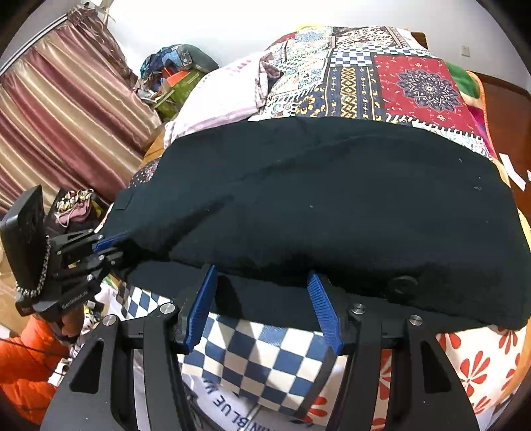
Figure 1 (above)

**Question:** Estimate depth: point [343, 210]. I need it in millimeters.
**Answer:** 108

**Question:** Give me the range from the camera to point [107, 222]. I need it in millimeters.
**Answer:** 376

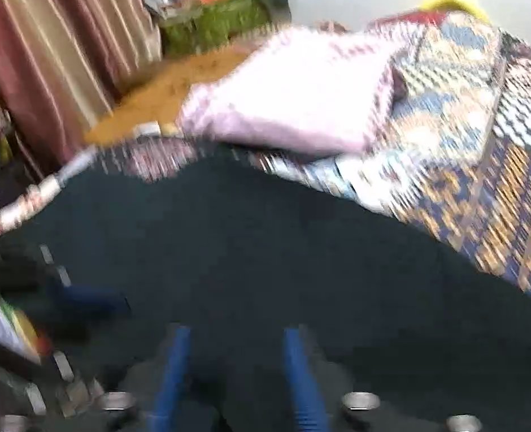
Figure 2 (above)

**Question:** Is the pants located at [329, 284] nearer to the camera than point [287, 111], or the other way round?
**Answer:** pants located at [329, 284]

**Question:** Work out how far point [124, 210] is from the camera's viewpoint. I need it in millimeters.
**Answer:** 353

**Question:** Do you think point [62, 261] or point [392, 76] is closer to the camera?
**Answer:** point [62, 261]

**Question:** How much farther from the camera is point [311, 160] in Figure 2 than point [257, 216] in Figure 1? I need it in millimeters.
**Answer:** 297

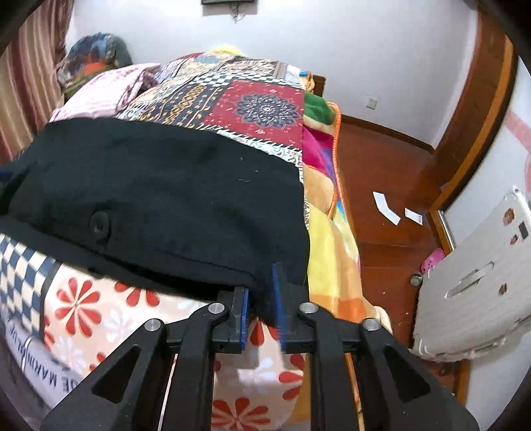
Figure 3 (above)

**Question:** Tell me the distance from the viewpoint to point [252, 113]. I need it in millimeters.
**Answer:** 329

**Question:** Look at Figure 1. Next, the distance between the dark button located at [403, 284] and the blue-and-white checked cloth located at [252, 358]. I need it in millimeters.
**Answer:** 95

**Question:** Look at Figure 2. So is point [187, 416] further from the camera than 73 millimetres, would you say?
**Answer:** yes

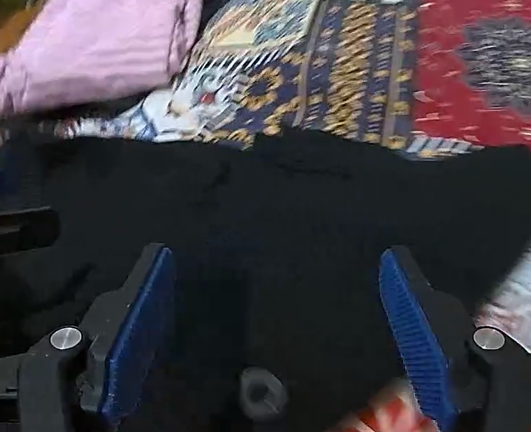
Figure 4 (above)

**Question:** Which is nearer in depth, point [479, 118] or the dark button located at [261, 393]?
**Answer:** dark button located at [261, 393]

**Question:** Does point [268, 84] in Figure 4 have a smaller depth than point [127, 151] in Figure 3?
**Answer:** no

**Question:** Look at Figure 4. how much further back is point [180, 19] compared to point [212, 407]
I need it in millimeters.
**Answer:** 238

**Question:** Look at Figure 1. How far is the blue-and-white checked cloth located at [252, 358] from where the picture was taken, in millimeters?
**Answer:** 102

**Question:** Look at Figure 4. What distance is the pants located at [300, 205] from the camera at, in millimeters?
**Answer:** 208

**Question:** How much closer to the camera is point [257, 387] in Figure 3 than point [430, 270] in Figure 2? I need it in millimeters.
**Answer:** 114

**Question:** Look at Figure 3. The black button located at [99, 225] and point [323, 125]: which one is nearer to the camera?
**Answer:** black button located at [99, 225]

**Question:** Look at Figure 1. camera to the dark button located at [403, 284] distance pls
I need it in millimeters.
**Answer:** 84

